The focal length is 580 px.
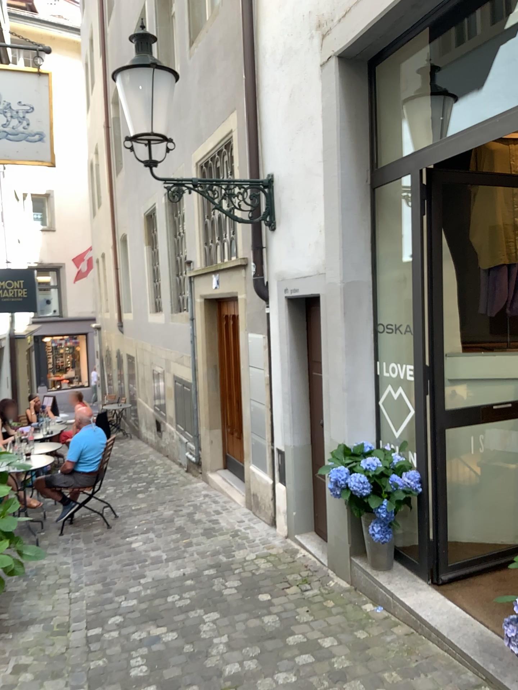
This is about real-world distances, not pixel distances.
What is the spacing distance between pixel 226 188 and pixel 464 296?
1981mm

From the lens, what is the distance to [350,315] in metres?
3.67

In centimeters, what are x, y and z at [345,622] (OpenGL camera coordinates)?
(47, -156, -322)

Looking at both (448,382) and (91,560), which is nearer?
(448,382)

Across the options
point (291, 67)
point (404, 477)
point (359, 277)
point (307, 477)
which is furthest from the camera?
point (307, 477)

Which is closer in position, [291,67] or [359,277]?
[359,277]

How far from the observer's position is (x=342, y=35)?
10.9ft

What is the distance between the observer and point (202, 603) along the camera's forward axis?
144 inches

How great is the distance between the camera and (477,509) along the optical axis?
394 centimetres

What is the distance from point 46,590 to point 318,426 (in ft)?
7.55

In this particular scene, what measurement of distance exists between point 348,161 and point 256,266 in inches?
58.8

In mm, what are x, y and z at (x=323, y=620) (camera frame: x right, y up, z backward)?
(360, -1566, -3273)

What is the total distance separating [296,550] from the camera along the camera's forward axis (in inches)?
176

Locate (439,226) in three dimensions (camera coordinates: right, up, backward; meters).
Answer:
(1.02, 0.66, -3.28)

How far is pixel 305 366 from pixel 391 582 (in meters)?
1.77

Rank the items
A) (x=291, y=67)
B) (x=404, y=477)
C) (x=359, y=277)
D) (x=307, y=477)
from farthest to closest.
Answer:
1. (x=307, y=477)
2. (x=291, y=67)
3. (x=359, y=277)
4. (x=404, y=477)

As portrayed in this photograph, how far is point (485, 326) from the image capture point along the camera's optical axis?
4.14 metres

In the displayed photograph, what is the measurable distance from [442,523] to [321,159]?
235 cm

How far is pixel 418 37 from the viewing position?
3496 millimetres

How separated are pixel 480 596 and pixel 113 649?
2.05m

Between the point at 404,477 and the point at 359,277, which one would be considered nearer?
the point at 404,477

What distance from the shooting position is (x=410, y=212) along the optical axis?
131 inches

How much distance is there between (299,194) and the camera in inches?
163
